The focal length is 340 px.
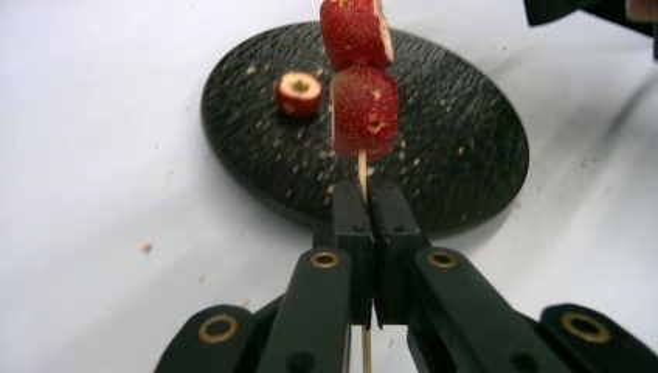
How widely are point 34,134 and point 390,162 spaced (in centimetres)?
21.2

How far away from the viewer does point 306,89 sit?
0.717ft

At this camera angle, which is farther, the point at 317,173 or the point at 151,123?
the point at 151,123

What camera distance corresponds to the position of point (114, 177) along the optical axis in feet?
0.609

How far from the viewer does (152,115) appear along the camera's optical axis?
0.718 feet

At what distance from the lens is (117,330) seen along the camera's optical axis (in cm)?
13.9

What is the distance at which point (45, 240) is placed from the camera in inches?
6.27

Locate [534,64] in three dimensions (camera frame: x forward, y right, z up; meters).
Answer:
(0.327, 0.200, 0.119)

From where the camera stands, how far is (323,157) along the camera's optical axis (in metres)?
0.200

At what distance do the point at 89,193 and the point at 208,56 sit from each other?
0.143 metres

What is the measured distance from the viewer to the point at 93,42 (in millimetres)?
260

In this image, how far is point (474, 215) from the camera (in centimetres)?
17.3

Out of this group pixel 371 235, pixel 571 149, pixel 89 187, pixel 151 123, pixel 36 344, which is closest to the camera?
pixel 371 235

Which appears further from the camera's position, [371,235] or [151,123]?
[151,123]

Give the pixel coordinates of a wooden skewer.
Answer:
(362,174)

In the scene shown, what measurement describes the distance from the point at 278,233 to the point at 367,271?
0.107m

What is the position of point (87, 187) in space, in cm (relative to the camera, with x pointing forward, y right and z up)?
(18.0, -13.0, 0.0)
